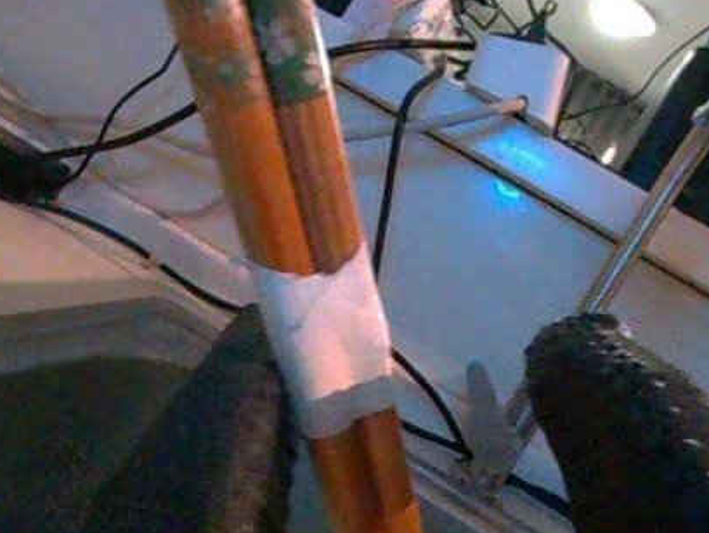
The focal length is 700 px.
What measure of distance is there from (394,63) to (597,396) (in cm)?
44.6

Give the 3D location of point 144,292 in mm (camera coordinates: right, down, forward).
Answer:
(-146, 18, 487)

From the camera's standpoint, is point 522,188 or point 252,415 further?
point 522,188

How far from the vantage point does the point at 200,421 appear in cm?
7.3

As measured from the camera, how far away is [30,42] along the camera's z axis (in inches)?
22.36

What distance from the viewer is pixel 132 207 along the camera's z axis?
22.06 inches

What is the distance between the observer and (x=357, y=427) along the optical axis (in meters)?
0.083

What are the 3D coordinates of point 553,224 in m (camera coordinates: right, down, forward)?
(0.142, -0.030, 0.490)

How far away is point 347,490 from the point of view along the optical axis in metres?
0.088

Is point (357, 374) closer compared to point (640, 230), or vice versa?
point (357, 374)

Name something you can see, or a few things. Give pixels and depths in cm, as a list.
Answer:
- taped chopsticks (300, 283): 7.4 cm

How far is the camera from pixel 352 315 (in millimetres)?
77

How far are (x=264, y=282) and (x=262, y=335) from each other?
0.65 inches

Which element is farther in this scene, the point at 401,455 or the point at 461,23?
the point at 461,23

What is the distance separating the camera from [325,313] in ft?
0.247

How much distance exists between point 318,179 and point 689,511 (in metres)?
0.048

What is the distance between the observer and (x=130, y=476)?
6.8 cm

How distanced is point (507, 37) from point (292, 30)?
0.442 meters
